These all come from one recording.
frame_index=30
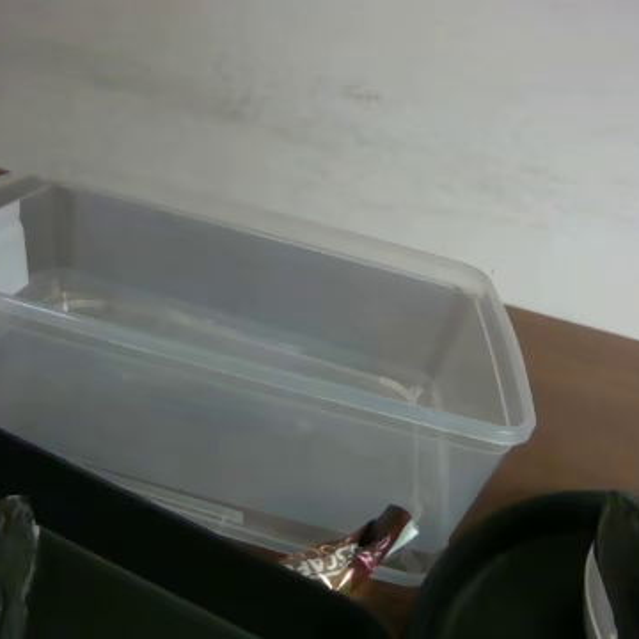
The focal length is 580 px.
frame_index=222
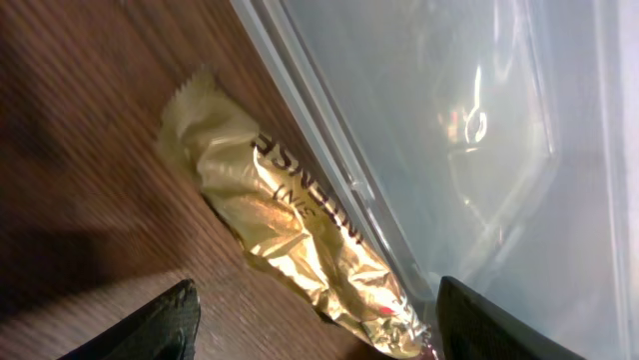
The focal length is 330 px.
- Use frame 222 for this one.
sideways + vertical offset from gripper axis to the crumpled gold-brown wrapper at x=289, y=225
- 10 mm left and 10 mm up, roughly.
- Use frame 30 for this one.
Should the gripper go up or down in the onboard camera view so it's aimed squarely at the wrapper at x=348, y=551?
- The gripper should go down.
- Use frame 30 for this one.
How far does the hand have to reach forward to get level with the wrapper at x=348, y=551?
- Something like 118 mm.
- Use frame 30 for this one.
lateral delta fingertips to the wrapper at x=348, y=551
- Looks like 13 mm right.
